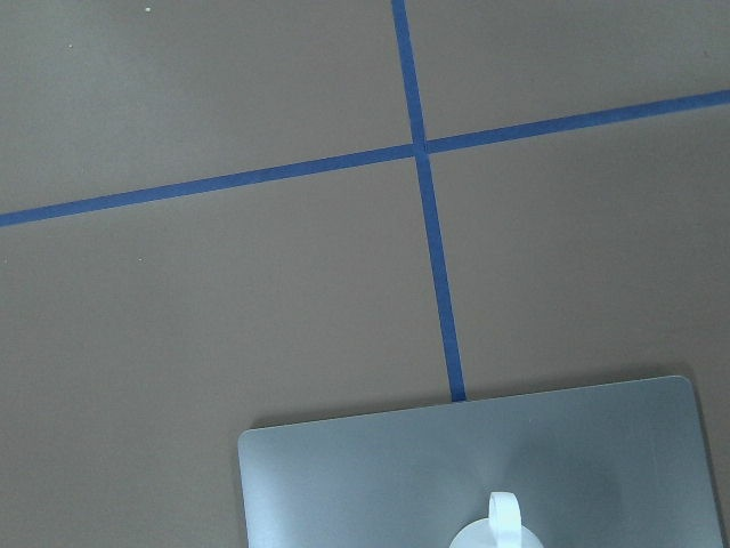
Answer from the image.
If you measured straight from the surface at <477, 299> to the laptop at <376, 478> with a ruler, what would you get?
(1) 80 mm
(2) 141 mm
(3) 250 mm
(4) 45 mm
(2) 141 mm

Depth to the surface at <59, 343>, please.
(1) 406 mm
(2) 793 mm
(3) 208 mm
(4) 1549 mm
(1) 406 mm

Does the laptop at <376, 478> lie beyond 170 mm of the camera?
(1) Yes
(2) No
(1) Yes

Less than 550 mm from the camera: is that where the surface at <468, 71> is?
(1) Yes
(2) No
(1) Yes

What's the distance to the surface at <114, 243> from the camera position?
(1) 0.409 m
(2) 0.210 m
(1) 0.409 m

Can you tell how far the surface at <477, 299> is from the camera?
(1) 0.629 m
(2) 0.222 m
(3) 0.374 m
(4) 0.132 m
(3) 0.374 m

